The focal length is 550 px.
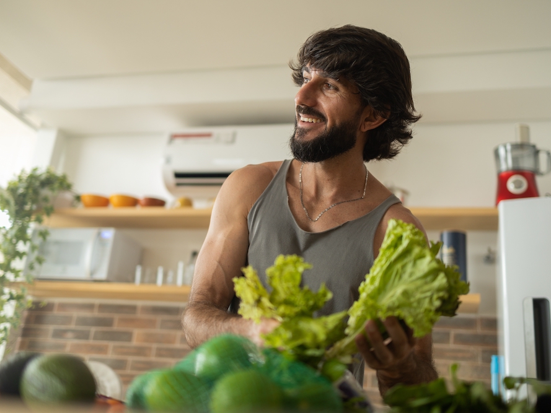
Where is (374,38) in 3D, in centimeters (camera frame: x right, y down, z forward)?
(29, -50, 165)

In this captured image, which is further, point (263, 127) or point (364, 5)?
point (263, 127)

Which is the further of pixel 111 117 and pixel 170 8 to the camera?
pixel 111 117

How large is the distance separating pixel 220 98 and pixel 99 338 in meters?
1.66

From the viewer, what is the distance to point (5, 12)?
300cm

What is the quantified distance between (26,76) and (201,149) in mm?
1334

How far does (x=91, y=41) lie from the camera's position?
10.6ft

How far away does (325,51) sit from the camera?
1.65m

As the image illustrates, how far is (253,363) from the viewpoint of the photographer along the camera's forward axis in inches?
23.7

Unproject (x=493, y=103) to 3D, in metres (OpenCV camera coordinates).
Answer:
(1.25, -0.59, 3.15)

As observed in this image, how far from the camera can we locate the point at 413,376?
1034 millimetres

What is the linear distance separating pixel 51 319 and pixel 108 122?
4.41 ft

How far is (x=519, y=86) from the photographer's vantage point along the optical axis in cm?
298

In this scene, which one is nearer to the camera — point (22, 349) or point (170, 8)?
point (170, 8)

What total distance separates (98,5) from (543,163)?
2.61 meters

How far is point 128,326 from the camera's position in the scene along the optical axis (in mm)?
3392

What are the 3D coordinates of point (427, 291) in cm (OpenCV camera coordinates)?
(20, 11, 73)

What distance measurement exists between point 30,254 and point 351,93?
8.13ft

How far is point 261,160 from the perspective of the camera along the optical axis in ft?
11.0

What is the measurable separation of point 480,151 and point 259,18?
153 centimetres

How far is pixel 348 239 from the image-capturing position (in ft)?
4.74
